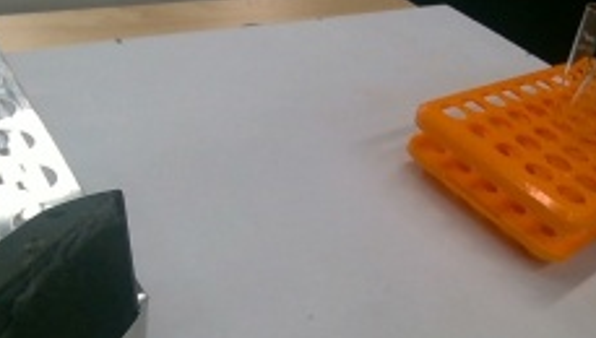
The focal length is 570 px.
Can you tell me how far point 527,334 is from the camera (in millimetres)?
278

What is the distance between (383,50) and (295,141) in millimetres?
191

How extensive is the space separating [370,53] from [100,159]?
278 mm

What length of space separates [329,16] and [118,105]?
0.312m

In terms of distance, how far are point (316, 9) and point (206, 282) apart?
435 mm

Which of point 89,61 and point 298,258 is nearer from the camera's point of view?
point 298,258

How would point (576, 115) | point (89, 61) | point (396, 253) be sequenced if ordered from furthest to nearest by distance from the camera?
point (89, 61)
point (576, 115)
point (396, 253)

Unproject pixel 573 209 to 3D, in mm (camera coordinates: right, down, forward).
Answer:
(148, 21, 288)

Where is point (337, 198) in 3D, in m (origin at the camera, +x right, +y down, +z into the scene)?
(0.024, 0.018, 0.341)

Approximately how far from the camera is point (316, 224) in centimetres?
31.9

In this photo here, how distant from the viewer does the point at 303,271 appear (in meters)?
0.288

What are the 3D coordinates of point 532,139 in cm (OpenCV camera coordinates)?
(14.7, -1.9, 34.4)

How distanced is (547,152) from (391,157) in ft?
0.337

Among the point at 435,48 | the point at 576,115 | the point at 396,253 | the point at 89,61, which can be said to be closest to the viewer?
the point at 396,253

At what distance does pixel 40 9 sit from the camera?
2028 millimetres

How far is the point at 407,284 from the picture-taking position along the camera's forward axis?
293mm

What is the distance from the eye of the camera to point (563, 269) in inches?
12.74

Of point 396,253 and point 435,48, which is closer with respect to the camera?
point 396,253

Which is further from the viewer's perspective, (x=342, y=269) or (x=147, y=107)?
(x=147, y=107)

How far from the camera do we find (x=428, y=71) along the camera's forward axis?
512 millimetres

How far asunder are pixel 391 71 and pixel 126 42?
0.217 metres

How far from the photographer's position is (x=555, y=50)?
119.2cm

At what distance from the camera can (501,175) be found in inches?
12.23
